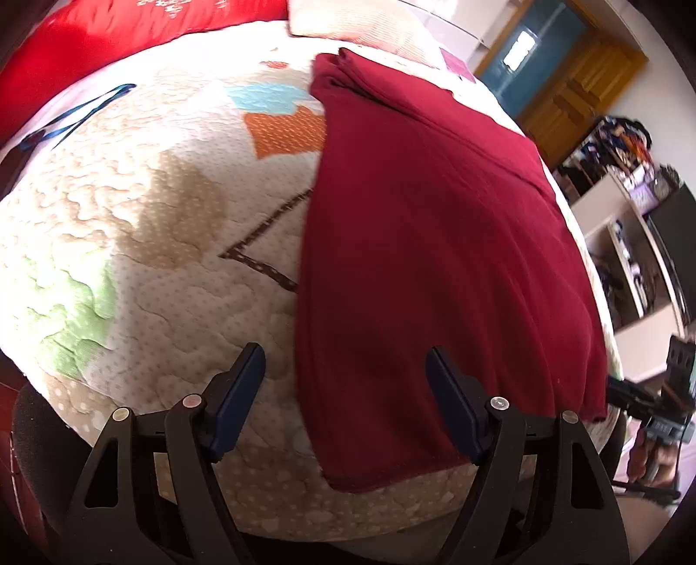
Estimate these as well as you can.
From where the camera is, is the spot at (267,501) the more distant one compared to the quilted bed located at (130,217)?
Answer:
no
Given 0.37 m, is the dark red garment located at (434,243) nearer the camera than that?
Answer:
yes
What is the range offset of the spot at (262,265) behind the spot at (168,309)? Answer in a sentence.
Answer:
It's 0.029 m farther away.
